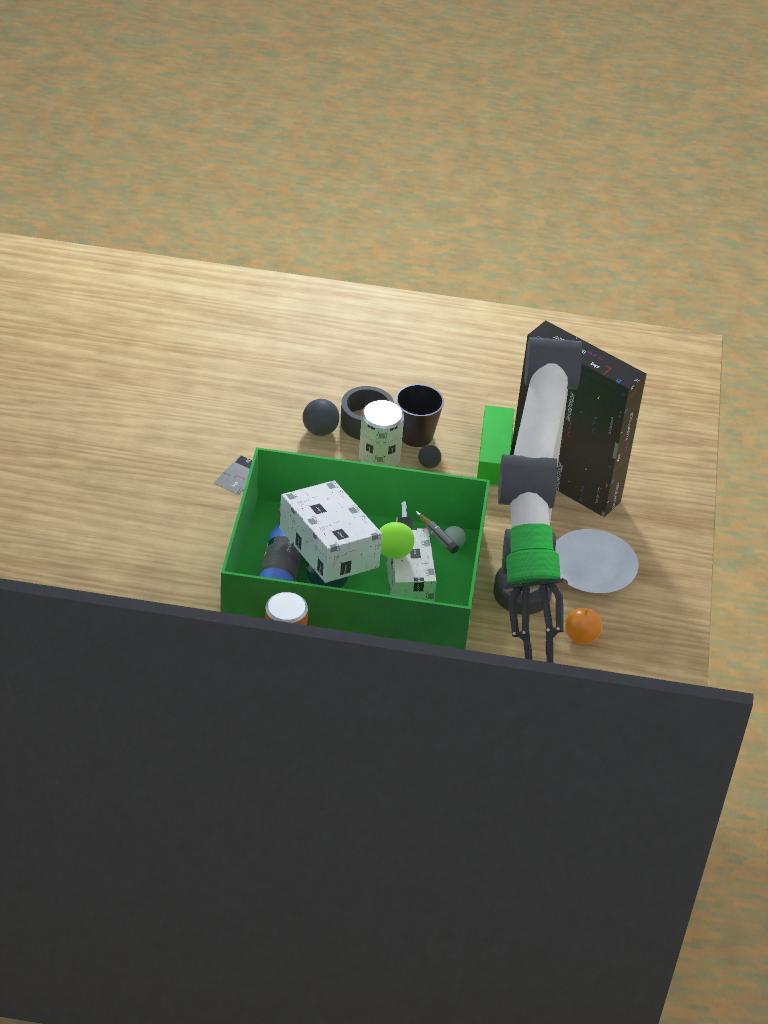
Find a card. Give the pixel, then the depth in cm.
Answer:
(235, 475), 346.3 cm

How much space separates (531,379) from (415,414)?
1.609ft

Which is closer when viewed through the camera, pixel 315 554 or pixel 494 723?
pixel 494 723

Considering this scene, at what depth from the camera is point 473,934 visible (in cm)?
316.2

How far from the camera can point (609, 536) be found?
3.388 m

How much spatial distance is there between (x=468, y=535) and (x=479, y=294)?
186.6 cm

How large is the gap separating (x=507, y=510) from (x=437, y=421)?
0.700ft

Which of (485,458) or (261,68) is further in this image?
(261,68)

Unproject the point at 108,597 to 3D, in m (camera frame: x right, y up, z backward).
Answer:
(-0.385, -0.119, -2.755)

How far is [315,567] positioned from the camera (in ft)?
10.421

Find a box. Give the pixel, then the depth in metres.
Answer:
(330,531), 3.154 metres

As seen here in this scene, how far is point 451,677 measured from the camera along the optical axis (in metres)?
2.740

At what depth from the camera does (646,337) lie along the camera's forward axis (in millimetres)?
3807

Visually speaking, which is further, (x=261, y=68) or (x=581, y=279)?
(x=261, y=68)

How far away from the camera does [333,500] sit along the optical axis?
322.3 cm

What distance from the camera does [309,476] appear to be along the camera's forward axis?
3366mm

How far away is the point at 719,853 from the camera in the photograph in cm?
391.9

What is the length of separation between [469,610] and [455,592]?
18.4 cm

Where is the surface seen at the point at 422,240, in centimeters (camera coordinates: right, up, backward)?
(10.3, 73.0, -530.2)
